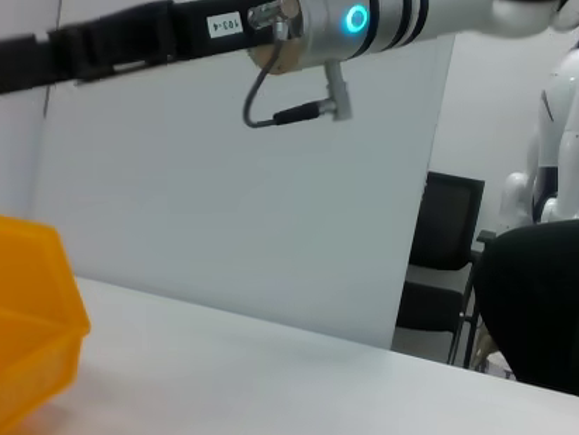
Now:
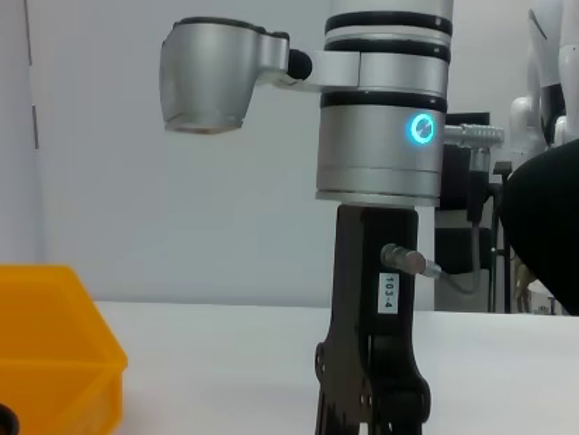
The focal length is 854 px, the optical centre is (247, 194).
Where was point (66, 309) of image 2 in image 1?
[43, 266]
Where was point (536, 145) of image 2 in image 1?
[522, 221]
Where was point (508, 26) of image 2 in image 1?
[519, 102]
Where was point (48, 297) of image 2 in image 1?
[28, 252]
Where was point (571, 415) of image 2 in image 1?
out of view
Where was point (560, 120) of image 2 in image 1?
[550, 201]
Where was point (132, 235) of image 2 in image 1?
[117, 219]
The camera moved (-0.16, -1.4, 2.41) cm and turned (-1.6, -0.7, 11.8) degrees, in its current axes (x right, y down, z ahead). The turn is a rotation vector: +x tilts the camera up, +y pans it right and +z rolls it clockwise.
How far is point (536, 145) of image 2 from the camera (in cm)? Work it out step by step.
Same point in image 1: (522, 221)
Lens distortion: small
Corrected for the turn = (522, 221) rotated by (1.6, 0.7, -11.8) degrees = (531, 139)
Shift in y = 139 - 145 = -6 px, too small to triangulate
Depth ~ 228.3 cm
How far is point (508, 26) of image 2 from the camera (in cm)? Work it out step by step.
Same point in image 1: (519, 102)
Lens distortion: small
Corrected for the turn = (519, 102) rotated by (1.6, 0.7, -11.8) degrees = (504, 22)
Shift in x = 504 - 508 = -4 px, too small to triangulate
Depth ~ 275.7 cm
